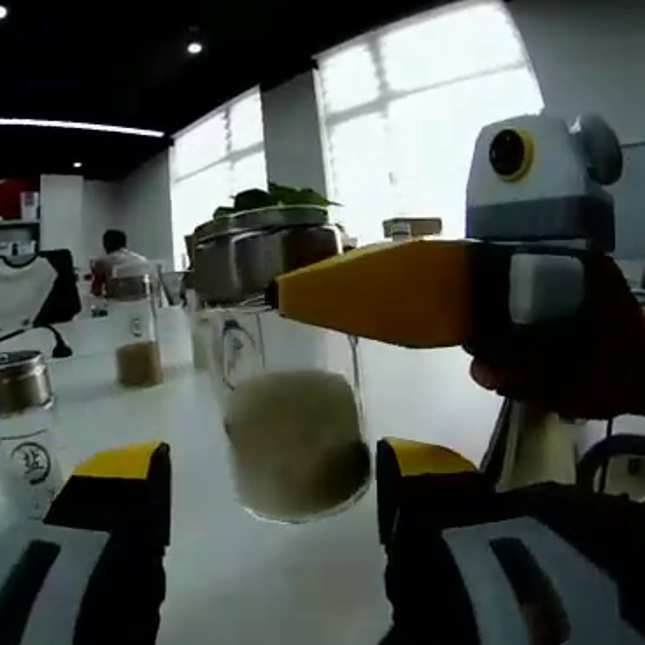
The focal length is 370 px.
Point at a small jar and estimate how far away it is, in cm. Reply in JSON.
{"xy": [286, 379], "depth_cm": 9.0}
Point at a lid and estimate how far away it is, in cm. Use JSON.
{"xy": [6, 384], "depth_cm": 12.2}
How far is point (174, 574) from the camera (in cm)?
11.1
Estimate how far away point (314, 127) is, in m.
2.832
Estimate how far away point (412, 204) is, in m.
2.364
